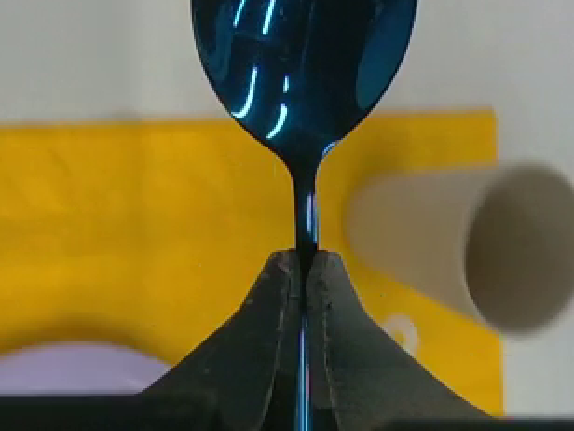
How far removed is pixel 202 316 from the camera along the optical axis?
16.56 inches

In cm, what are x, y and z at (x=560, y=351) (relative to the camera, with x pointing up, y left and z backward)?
(-10.4, -20.9, -55.6)

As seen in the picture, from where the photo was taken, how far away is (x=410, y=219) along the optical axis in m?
0.403

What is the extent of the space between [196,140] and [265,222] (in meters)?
0.064

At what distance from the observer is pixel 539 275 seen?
0.406 meters

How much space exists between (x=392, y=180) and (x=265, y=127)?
31.4 centimetres

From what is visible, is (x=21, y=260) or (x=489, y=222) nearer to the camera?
(x=21, y=260)

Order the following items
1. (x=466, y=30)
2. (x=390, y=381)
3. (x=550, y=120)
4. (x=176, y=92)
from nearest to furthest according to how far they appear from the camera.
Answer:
(x=390, y=381), (x=176, y=92), (x=466, y=30), (x=550, y=120)

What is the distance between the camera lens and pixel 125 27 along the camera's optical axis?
39.0 cm

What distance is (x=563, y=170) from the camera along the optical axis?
545 mm

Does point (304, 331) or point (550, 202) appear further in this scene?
point (550, 202)

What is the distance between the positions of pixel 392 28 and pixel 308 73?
18 millimetres

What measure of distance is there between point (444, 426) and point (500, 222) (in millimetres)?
404

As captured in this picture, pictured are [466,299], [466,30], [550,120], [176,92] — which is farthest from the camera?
[550,120]

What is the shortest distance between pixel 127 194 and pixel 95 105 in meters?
0.051

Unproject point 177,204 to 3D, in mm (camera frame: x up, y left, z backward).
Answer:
(7, 61, -409)

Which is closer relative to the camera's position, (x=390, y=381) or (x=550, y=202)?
(x=390, y=381)

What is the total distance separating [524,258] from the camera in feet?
1.359

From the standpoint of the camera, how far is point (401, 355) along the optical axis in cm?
9.4

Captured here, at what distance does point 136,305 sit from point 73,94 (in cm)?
11.8

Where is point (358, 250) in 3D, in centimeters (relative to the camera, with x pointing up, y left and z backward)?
(-2.2, -4.5, -46.2)

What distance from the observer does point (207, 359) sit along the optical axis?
93 mm

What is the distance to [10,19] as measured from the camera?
36.4 cm
